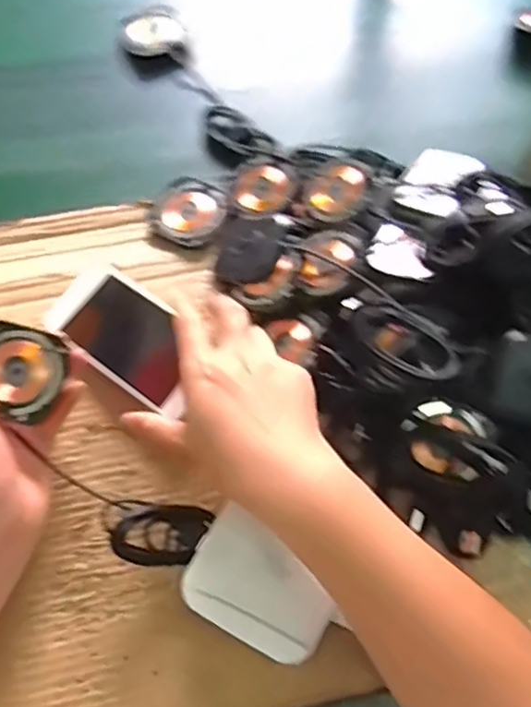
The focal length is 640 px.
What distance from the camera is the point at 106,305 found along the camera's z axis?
0.476 metres

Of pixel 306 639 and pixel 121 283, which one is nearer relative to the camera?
pixel 306 639

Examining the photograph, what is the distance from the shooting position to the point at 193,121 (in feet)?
1.930

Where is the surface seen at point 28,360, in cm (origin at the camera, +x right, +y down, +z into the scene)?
(-15.2, 0.5, 41.1)

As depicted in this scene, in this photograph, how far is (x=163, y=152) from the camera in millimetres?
582

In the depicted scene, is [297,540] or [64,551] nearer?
[297,540]

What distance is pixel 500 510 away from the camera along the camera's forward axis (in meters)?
0.422

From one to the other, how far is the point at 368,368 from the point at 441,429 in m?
0.062

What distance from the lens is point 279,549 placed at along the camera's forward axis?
39.7 cm

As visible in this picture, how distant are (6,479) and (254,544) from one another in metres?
0.153

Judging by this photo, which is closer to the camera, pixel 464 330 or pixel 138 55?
pixel 464 330

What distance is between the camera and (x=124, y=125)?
59.0 cm

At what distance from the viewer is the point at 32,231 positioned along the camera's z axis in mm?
526

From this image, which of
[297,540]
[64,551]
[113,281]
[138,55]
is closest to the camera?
[297,540]

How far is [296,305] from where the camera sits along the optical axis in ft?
1.516

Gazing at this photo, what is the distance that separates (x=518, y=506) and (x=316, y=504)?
0.161 metres

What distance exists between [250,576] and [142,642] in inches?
3.25

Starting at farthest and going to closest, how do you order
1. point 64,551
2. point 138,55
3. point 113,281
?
1. point 138,55
2. point 113,281
3. point 64,551

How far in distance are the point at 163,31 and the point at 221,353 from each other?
386 millimetres

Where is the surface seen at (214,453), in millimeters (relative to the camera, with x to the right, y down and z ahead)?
(-29, 57, 359)

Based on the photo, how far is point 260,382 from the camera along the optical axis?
0.376 m

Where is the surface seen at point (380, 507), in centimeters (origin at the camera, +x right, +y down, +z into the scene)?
(6.3, 8.4, 34.4)

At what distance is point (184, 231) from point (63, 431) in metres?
0.184
